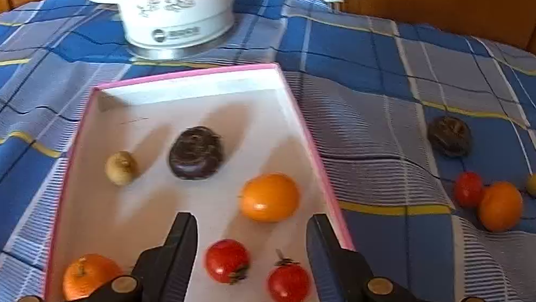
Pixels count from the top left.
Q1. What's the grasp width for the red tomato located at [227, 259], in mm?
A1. roughly 27 mm

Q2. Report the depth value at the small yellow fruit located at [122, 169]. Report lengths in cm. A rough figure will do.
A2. roughly 24 cm

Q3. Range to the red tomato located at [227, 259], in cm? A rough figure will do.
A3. roughly 18 cm

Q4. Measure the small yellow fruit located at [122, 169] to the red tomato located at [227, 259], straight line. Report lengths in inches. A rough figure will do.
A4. roughly 4 in

